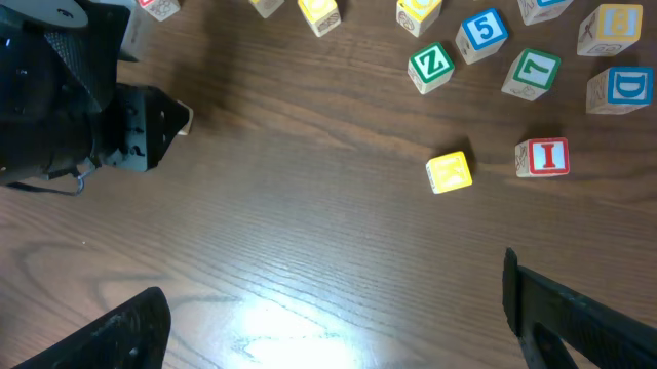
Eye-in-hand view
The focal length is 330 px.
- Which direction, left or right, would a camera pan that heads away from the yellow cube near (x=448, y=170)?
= left
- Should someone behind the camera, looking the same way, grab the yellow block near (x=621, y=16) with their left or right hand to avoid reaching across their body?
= right
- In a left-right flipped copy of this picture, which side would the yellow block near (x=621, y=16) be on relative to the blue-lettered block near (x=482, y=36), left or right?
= left
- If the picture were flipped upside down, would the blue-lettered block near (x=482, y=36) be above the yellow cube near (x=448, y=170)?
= no
